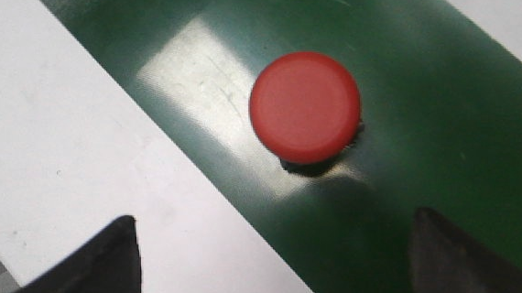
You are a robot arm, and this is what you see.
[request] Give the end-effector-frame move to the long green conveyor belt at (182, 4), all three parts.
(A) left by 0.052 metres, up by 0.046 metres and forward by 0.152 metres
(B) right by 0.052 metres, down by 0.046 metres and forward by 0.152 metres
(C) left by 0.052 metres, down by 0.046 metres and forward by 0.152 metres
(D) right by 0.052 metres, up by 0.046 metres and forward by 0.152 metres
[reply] (A)
